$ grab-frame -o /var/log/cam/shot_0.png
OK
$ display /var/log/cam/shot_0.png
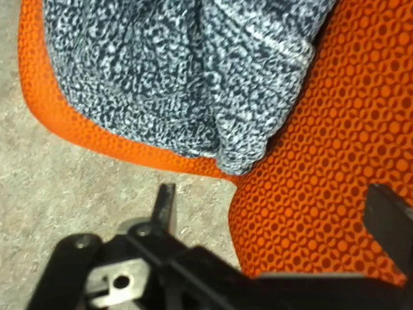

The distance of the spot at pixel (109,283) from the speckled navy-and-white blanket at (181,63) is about three hundred eighty-three millimetres.
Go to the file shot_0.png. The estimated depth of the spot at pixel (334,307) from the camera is eighty-five millimetres.
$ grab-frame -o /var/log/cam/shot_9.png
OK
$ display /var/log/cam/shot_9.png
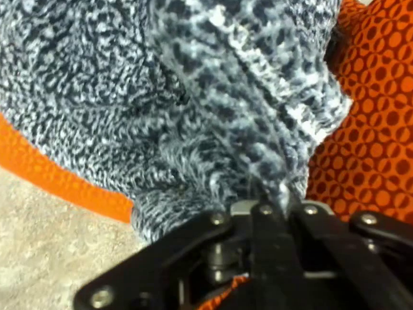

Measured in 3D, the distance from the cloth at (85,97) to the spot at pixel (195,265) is two hundred eighty-five millimetres.
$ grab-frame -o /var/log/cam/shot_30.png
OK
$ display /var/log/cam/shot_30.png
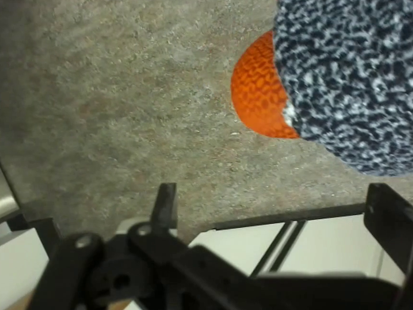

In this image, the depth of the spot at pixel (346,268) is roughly one thousand ninety-five millimetres.
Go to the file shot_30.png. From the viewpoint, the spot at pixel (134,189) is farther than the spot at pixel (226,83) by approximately five hundred seventy-five millimetres.
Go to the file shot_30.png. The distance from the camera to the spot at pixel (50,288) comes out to eighty-nine millimetres.
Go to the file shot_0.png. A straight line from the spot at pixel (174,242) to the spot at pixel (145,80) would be four hundred four millimetres long.
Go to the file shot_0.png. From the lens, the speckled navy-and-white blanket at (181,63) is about four hundred sixty millimetres away.
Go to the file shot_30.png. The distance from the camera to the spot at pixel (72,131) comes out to two thousand two hundred seventy-five millimetres.
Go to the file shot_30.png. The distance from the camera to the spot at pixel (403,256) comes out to one hundred thirty-one millimetres.
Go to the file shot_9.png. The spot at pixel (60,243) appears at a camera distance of one thousand two hundred fifteen millimetres.
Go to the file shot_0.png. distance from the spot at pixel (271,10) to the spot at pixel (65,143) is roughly one thousand sixty-two millimetres
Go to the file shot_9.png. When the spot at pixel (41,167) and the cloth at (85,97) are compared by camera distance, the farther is the spot at pixel (41,167).
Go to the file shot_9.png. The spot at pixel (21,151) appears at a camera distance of five hundred twenty-six millimetres.
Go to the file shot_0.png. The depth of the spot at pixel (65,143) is one thousand two hundred eighty-two millimetres.
